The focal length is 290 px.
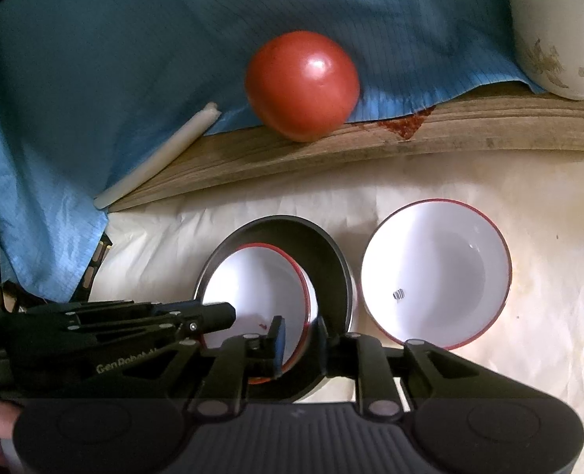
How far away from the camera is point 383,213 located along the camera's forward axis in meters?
0.209

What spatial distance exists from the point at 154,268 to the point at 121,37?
272 millimetres

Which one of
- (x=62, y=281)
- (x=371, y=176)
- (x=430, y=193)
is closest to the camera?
(x=430, y=193)

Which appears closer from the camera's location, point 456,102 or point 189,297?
point 456,102

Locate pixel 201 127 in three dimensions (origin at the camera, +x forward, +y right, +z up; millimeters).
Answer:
(259, -87, 106)

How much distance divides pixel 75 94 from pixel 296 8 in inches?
9.62

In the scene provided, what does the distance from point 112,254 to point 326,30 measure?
1.329 ft

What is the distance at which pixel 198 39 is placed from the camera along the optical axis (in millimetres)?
181

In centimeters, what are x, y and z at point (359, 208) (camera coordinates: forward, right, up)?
(22.1, 5.2, 2.3)

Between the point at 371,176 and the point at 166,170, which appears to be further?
the point at 166,170

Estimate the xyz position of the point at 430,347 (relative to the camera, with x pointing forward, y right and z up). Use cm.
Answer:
(8.1, 4.4, -3.5)

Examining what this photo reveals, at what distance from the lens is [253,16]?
0.150 m

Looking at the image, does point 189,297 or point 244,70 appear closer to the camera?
point 244,70

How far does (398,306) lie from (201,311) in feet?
0.406

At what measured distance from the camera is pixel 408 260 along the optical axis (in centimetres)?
18.4

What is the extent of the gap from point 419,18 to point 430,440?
8.25 inches

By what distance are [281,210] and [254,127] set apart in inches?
3.07

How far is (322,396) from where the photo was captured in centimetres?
17.7

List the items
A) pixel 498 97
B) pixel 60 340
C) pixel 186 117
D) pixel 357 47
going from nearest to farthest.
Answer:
pixel 60 340 → pixel 498 97 → pixel 357 47 → pixel 186 117

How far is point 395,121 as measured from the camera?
0.160 meters

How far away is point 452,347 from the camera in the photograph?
0.125 meters

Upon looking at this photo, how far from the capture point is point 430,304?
0.167 meters

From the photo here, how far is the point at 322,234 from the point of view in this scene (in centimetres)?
17.3
